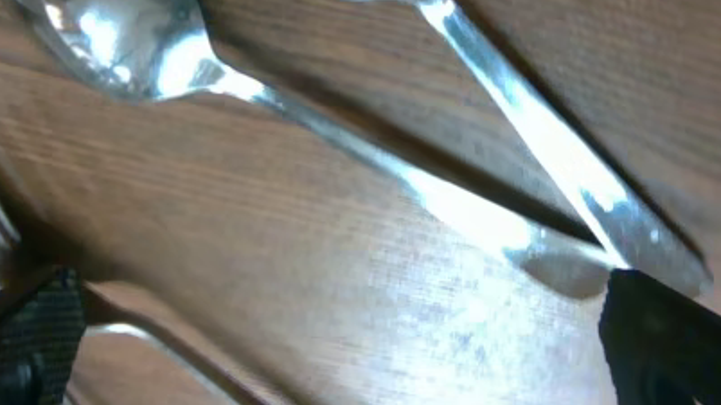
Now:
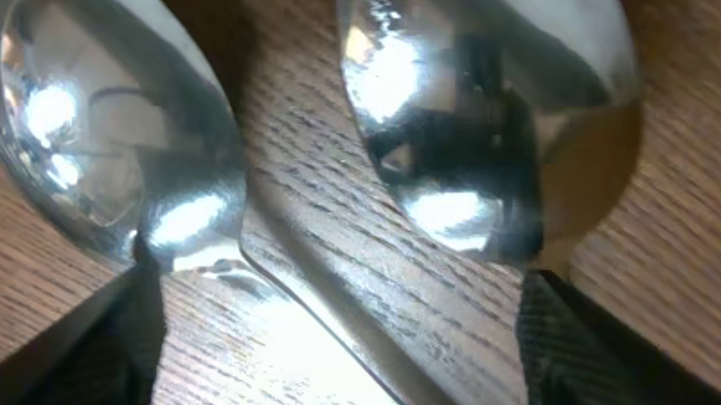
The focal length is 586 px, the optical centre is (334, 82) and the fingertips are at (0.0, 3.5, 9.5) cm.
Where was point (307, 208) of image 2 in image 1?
[268, 31]
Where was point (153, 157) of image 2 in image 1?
[159, 35]
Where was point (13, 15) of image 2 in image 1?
out of view
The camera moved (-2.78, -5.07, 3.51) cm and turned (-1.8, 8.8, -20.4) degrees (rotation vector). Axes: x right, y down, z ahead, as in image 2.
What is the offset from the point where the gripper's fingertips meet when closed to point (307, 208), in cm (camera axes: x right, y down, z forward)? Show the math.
Same point in image 1: (268, 31)
Lens distortion: small
Corrected for the turn = (268, 31) rotated by (1.8, -8.8, 20.4) degrees = (202, -26)
Shift in y = -26 - 208 = -234 px
Pixels from centre = -26 - 82 = -108 px
Depth = (focal length · move down - pixels from centre · move ahead) / shift = (586 · (-5.07) - (-108) · 3.51) / (-234) = (-2971.02 - (-379.08)) / (-234) = -2591.94 / (-234) = 11.1 cm
Right of the camera = (x - centre x) · depth / focal length = (307 - 334) · 11.1 / 586 = -0.5 cm
Down from the camera = (y - centre y) · depth / focal length = (208 - 82) · 11.1 / 586 = 2.4 cm
From the fingertips = (right, down, depth) - fingertips = (-0.5, 2.4, 11.1) - (0.0, 3.5, 9.5) = (-0.5, -1.1, 1.6) cm
Would the fingertips close on that exact spot? no
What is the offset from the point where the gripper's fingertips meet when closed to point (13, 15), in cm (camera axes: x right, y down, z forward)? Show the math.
Same point in image 1: out of view, so can't triangulate
Depth ≈ 9.1 cm
Right of the camera = (x - centre x) · depth / focal length = (13 - 334) · 9.1 / 586 = -5.0 cm
Down from the camera = (y - centre y) · depth / focal length = (15 - 82) · 9.1 / 586 = -1.0 cm
From the fingertips = (right, down, depth) - fingertips = (-5.0, -1.0, 9.1) - (0.0, 3.5, 9.5) = (-5.0, -4.5, -0.4) cm
Would the fingertips close on that exact spot? no
